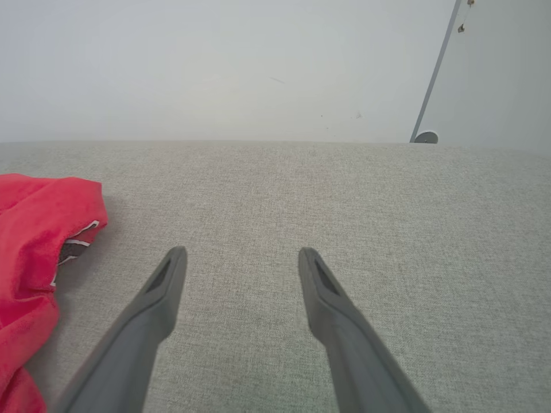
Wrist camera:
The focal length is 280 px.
[INFO] closer one (pixel (x=299, y=48), pixel (x=444, y=340)): Pixel (x=444, y=340)
[INFO] camera depth of pixel (x=49, y=82): 19.6 in
[INFO] distance from camera to pixel (x=469, y=162): 13.1 in
[INFO] less depth (pixel (x=431, y=36) vs pixel (x=115, y=211)): Pixel (x=115, y=211)
[INFO] pixel (x=49, y=119) depth: 21.7 in
[INFO] real distance pixel (x=299, y=48) to pixel (x=49, y=82): 18.8 in
